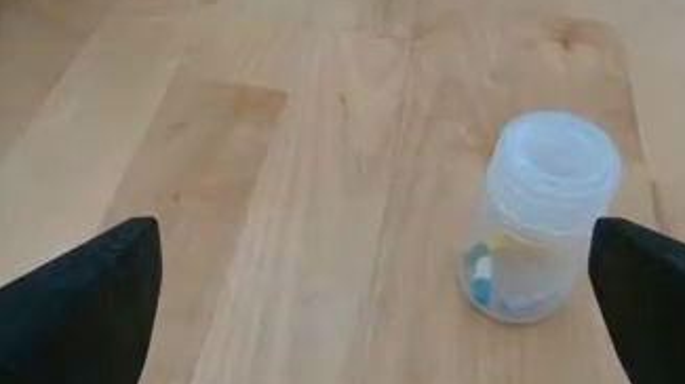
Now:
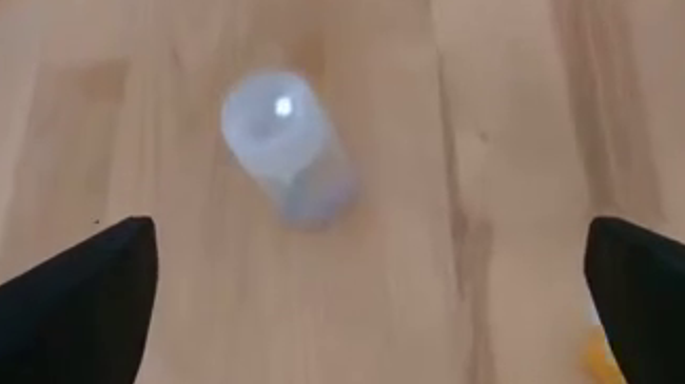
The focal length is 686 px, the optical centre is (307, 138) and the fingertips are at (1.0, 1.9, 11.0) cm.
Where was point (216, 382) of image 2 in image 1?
out of view
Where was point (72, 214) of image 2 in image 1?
[195, 229]
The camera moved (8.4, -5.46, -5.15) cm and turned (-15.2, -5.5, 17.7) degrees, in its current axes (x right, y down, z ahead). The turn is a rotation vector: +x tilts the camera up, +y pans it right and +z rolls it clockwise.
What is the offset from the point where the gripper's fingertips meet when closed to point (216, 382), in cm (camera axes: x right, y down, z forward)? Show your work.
Match in image 1: out of view, so can't triangulate
Estimated depth ~ 23.8 cm
Right of the camera = (x - centre x) * depth / focal length = (216 - 307) * 23.8 / 686 = -3.2 cm
Down from the camera = (y - centre y) * depth / focal length = (382 - 138) * 23.8 / 686 = 8.5 cm
From the fingertips = (right, down, depth) - fingertips = (-3.2, 8.5, 23.8) - (1.0, 1.9, 11.0) = (-4.2, 6.6, 12.8) cm
Between the fingers? no
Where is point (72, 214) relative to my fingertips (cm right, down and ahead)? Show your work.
Match in image 1: (195, 229)
Lens distortion: small
Without the rotation = (195, 229) rotated by (15.2, 5.5, -17.7) degrees = (266, 68)
Parallax in x = 266 - 72 = 194 px
Pixels from centre = 266 - 307 = -41 px
Depth = (focal length * move right - pixels from centre * move ahead) / parallax = (686 * 8.4 - (-41) * (-5.15)) / 194 = (5762.4 - 211.15) / 194 = 5551.25 / 194 = 28.6 cm
Right of the camera = (x - centre x) * depth / focal length = (72 - 307) * 28.6 / 686 = -9.8 cm
Down from the camera = (y - centre y) * depth / focal length = (214 - 138) * 28.6 / 686 = 3.2 cm
From the fingertips = (right, down, depth) - fingertips = (-9.8, 3.2, 28.6) - (1.0, 1.9, 11.0) = (-10.8, 1.3, 17.6) cm
Between the fingers? no
